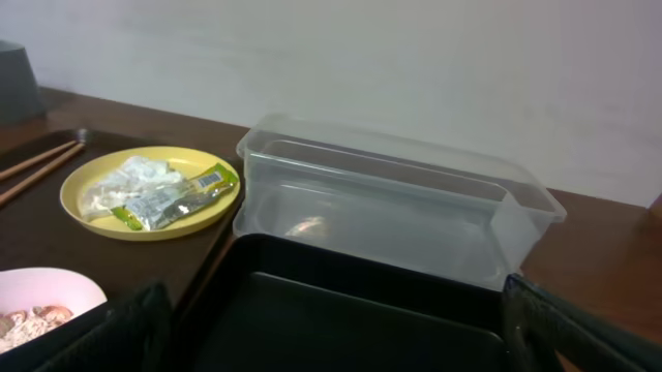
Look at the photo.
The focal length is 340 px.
The horizontal direction the yellow plate near (191, 161) must move in the image to reach the white bowl near (33, 285) is left.
The answer for where the white bowl near (33, 285) is vertically in the image relative to the yellow plate near (191, 161) is down.
the depth move for the yellow plate near (191, 161) to reach the white bowl near (33, 285), relative to the camera, is closer
